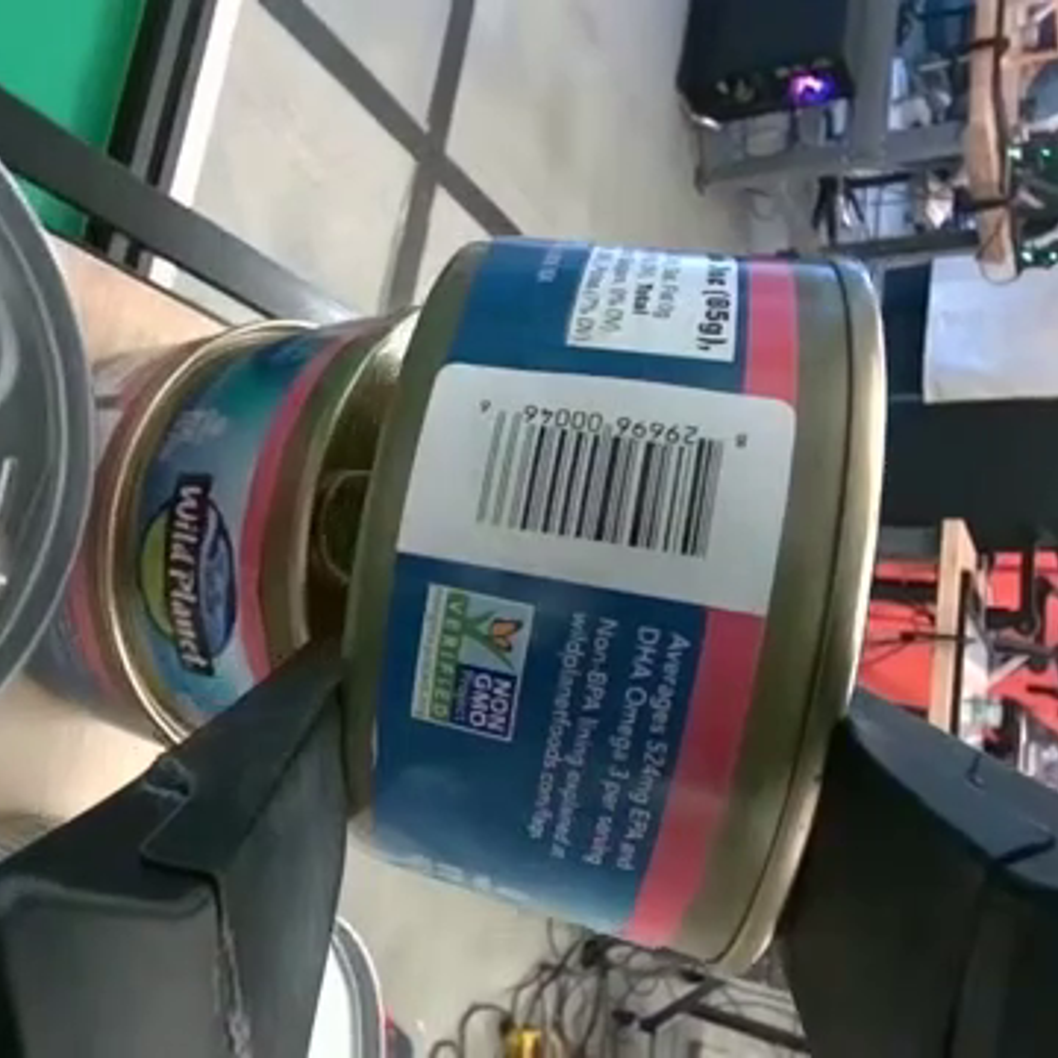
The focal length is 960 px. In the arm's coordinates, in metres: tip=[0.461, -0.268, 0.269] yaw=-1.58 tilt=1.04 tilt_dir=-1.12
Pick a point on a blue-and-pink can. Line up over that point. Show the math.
Blue-and-pink can: at (618, 574)
Going straight down, the gripper lands at: (177, 650)
Error right in the image ≈ -0.017 m, ignoring height (the point only appears right of the landing spot because of the viewpoint)
Error up in the image ≈ 0.013 m
Image right, in the arm's axes = (cos(yaw), sin(yaw)) = (cos(-1.58), sin(-1.58)) = (-0.009, -1.000)
Image up, in the arm's axes = (-sin(yaw), cos(yaw)) = (1.000, -0.009)
Move = error right × image right + error up × image up = -0.017 × (-0.009, -1.000) + 0.013 × (1.000, -0.009) = (0.013, 0.017) m
New position = tip + move = (0.461, -0.268) + (0.013, 0.017) = (0.474, -0.251) m
Length of the move = √(0.013² + 0.017²) = 0.021 m
Lined up already (within 0.02 m)? 0.021 ≥ 0.02, so no
